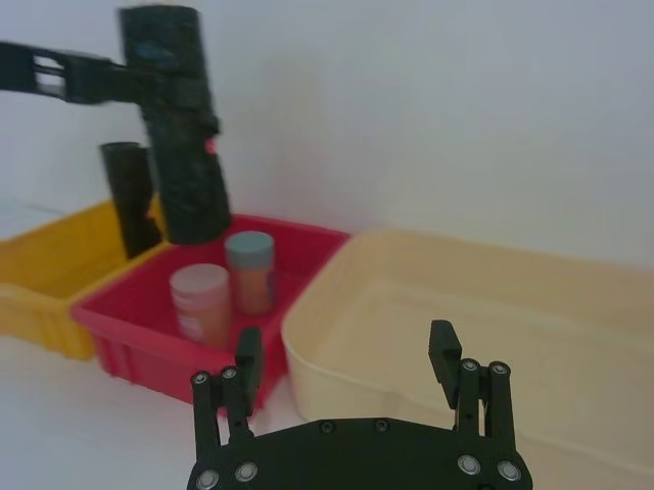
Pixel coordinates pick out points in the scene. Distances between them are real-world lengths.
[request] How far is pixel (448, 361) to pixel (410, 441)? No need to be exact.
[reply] 5 cm
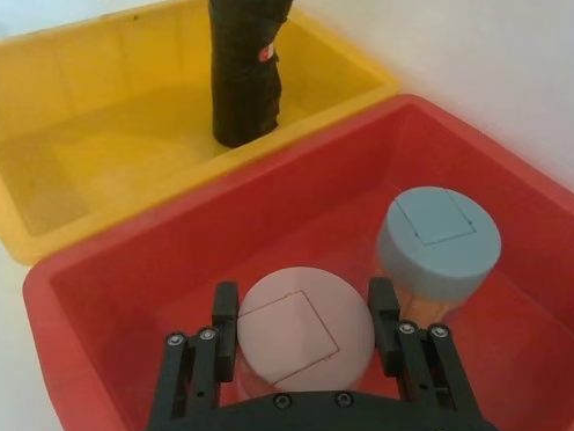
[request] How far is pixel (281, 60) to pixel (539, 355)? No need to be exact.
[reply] 27 cm
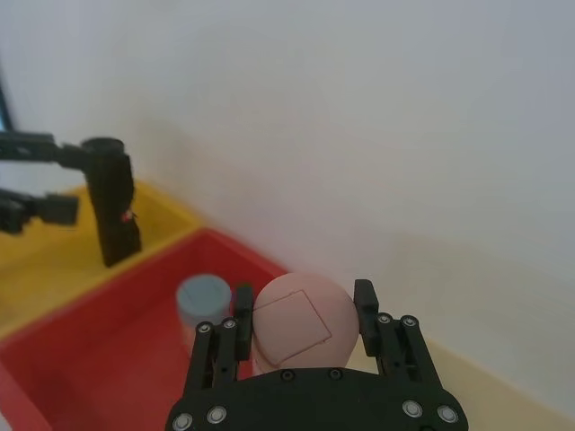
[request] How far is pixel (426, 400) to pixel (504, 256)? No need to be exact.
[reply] 21 cm
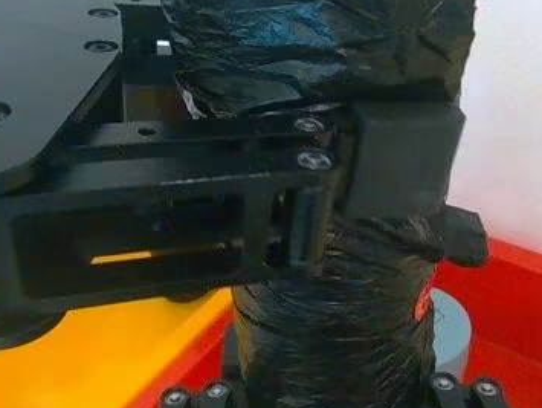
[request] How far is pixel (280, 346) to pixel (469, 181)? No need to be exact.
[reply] 26 cm
